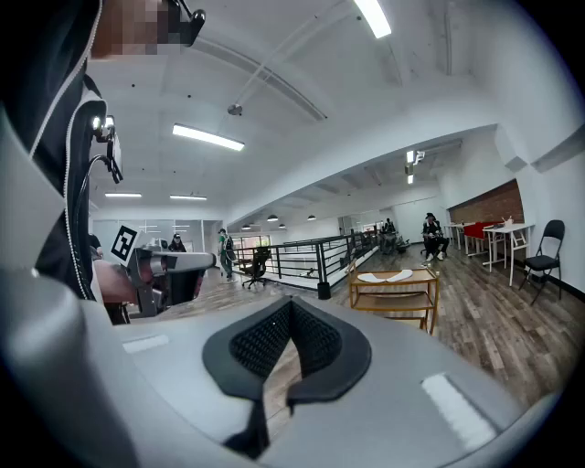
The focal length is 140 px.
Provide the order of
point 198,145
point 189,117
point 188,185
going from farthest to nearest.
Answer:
1. point 188,185
2. point 198,145
3. point 189,117

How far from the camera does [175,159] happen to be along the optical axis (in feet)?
9.707

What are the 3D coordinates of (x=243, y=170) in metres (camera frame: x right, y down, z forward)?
(-1.658, -1.915, 4.272)

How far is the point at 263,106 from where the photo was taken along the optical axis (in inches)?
83.58

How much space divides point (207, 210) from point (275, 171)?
11.559ft

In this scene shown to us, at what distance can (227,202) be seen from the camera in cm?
569.4

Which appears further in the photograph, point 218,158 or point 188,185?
point 188,185

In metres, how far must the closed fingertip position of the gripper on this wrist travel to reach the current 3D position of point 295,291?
2.932

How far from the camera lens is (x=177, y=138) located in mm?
2305

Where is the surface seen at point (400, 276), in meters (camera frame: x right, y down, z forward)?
(0.845, 0.383, 0.895)

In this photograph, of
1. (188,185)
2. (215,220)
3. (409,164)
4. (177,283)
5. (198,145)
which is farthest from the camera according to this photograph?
(215,220)

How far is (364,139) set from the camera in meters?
1.908

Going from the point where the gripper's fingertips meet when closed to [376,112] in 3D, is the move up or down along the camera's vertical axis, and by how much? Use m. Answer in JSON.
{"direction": "up", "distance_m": 1.968}

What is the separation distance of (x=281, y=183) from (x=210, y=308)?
3.117 meters

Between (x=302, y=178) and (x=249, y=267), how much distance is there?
2413 mm

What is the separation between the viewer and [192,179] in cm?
419.1

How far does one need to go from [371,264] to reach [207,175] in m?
6.121

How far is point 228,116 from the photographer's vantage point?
7.201ft

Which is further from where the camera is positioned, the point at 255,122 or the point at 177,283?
the point at 255,122

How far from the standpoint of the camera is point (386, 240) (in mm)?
4615

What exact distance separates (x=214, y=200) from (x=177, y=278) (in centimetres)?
611.4

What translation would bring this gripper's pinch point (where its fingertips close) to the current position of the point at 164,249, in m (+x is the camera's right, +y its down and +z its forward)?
(-0.242, -0.010, 0.103)

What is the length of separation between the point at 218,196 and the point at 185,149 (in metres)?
2.831

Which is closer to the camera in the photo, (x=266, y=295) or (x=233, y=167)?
(x=266, y=295)

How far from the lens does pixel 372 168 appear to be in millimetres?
4632

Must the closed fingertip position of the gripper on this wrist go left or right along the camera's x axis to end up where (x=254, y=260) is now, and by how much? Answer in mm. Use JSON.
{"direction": "left", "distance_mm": 909}

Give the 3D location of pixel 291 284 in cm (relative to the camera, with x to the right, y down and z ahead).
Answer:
(-5.1, 130.2, 302.8)
